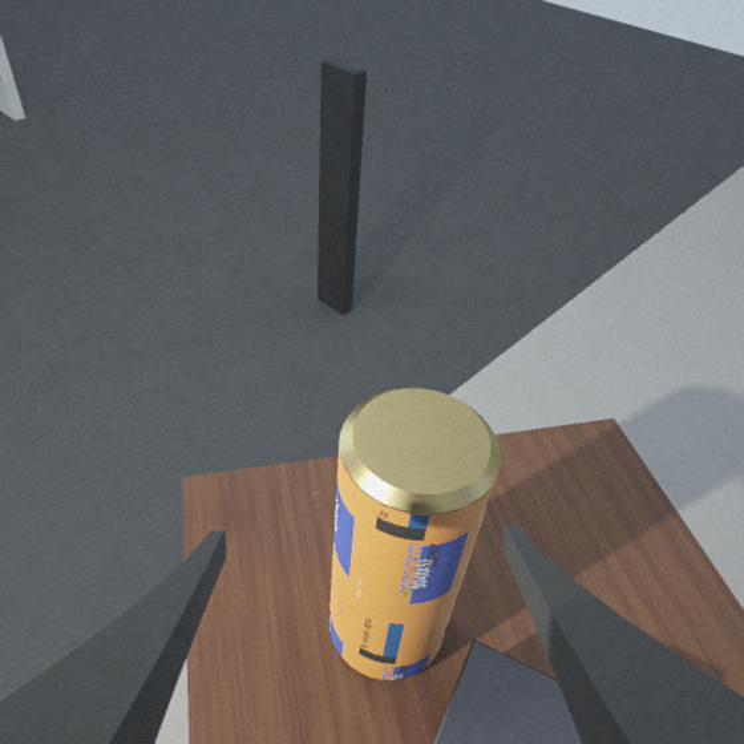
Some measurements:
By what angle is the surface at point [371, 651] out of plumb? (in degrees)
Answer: 0
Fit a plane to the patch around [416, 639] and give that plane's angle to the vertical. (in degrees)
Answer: 0
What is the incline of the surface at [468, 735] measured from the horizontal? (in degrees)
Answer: 0
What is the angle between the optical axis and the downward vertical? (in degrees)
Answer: 47
